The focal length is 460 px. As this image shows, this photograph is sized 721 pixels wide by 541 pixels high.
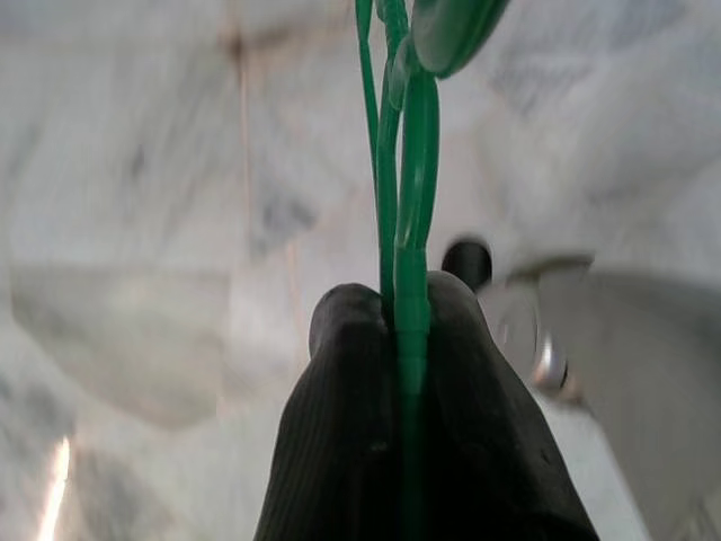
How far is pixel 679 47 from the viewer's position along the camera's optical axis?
596mm

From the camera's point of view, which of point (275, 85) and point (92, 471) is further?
point (92, 471)

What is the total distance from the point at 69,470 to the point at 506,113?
84.5 centimetres

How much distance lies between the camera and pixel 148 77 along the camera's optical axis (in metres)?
0.630

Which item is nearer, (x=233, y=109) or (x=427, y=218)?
(x=427, y=218)

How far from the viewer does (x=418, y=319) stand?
7.0 cm

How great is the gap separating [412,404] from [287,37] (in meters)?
0.648

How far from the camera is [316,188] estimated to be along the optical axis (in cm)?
63.6

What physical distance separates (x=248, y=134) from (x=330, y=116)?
4.61 inches

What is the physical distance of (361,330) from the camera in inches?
2.73

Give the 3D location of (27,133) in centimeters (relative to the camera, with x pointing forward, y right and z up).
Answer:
(65.2, -48.4, 19.3)

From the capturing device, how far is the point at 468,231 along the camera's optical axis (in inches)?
24.97

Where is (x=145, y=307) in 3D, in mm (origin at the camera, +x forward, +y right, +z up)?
(669, -322, -58)

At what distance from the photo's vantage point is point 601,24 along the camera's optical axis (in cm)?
59.3

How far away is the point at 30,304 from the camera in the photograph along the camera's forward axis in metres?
0.676

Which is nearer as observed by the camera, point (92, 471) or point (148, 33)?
point (148, 33)

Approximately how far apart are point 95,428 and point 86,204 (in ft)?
1.124
